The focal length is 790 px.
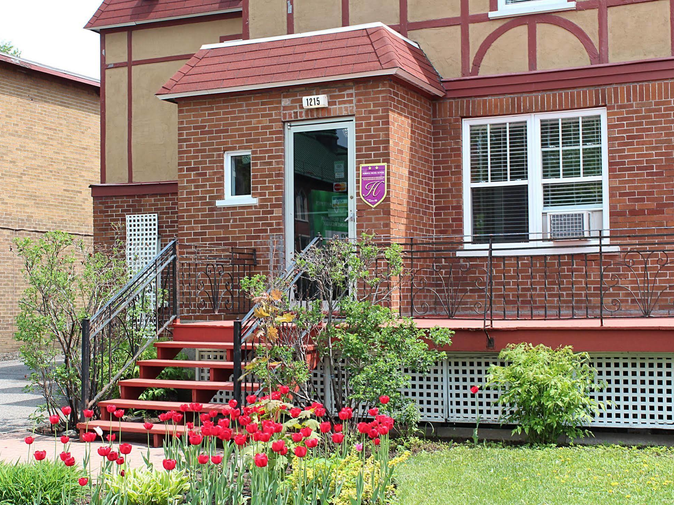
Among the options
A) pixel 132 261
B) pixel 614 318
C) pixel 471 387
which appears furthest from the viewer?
pixel 132 261

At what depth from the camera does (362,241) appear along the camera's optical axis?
8.34m

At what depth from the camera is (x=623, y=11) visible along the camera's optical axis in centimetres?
1009

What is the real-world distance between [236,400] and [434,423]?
7.85ft

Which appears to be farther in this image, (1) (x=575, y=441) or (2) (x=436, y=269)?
(2) (x=436, y=269)

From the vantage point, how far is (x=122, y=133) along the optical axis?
1458cm

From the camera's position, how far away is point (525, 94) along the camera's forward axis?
34.2 feet

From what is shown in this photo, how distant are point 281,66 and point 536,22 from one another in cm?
340

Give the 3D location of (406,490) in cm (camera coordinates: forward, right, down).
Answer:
(622, 55, 187)

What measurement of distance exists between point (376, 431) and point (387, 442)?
370mm

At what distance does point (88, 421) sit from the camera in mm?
8039

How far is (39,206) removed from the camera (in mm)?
19774

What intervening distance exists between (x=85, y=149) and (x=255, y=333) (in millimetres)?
14725

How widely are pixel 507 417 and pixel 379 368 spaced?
1450 mm

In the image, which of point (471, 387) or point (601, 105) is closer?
point (471, 387)

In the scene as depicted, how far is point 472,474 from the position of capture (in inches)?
263

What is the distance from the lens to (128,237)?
13.7 metres

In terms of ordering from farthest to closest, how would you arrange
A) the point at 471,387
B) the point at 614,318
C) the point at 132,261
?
the point at 132,261, the point at 614,318, the point at 471,387

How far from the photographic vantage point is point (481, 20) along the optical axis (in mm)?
10623

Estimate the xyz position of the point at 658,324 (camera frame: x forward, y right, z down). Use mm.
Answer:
(8104, 3281, 739)

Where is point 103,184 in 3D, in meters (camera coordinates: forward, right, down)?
(14.23, -4.20, -1.22)

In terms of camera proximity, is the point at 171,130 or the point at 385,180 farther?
the point at 171,130

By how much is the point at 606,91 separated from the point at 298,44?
407 cm
